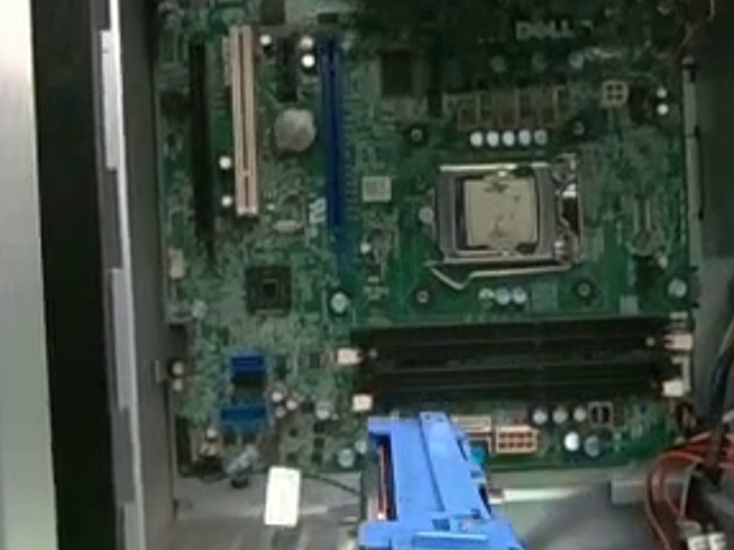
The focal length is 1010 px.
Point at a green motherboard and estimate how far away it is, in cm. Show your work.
Pixel: (428, 213)
Edges: (165, 206), (687, 194)
Size in pixels = √((687 − 165)² + (206 − 194)²) = 522 px
Actual size ≈ 24.3 cm
Depth = focal length × actual size ÷ size in pixels = 1010 × 24.3 ÷ 522 = 47.0 cm
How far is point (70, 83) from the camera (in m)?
0.318
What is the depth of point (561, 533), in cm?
48.5
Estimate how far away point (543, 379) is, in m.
0.468
